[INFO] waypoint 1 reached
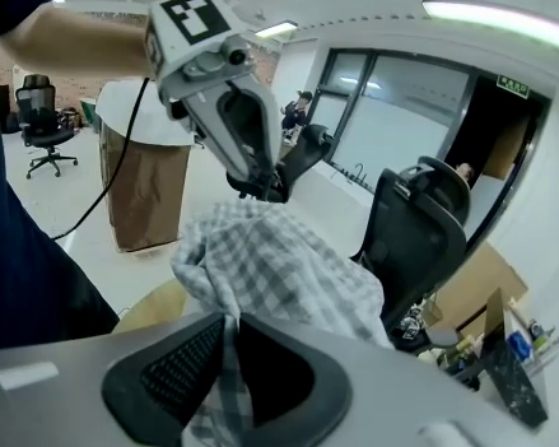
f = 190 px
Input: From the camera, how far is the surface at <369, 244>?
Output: 0.92 m
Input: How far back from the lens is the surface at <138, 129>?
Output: 0.57 m
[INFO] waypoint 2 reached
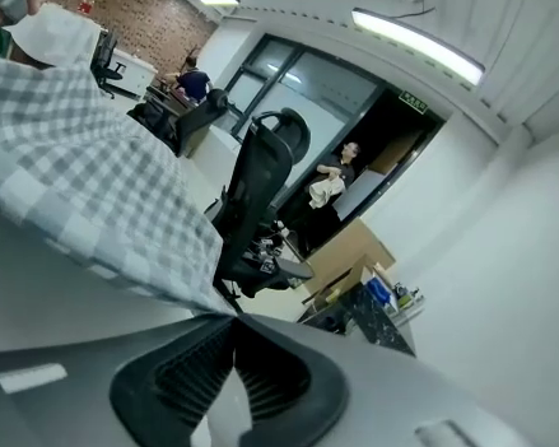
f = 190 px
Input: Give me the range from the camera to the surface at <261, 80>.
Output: 3.02 m
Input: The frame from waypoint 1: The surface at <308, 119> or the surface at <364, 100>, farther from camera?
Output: the surface at <308, 119>
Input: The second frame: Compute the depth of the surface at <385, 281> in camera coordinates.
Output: 1.49 m
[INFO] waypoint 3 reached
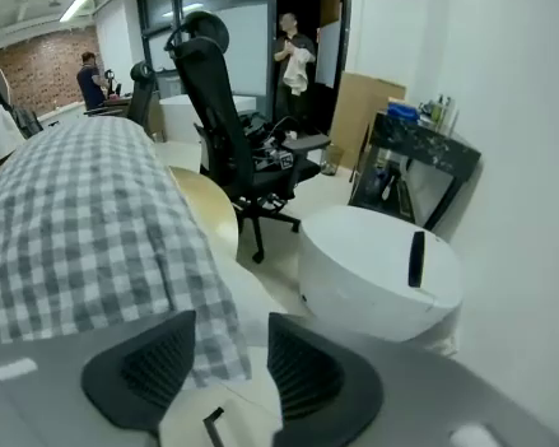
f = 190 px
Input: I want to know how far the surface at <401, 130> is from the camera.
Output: 0.73 m
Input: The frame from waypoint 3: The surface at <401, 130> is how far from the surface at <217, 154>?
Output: 0.79 m
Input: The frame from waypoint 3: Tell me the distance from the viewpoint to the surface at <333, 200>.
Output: 1.67 m
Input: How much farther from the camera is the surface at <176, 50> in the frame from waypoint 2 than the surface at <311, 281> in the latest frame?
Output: 2.06 m
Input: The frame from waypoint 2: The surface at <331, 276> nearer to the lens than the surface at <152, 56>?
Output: yes
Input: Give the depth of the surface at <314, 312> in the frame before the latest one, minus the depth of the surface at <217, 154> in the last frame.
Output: 0.62 m
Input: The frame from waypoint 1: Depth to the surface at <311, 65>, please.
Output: 3.04 m
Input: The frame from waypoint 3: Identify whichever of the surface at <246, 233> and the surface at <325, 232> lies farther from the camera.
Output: the surface at <246, 233>
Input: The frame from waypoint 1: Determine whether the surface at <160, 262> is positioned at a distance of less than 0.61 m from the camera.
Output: no
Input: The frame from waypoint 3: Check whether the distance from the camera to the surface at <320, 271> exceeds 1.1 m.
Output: no
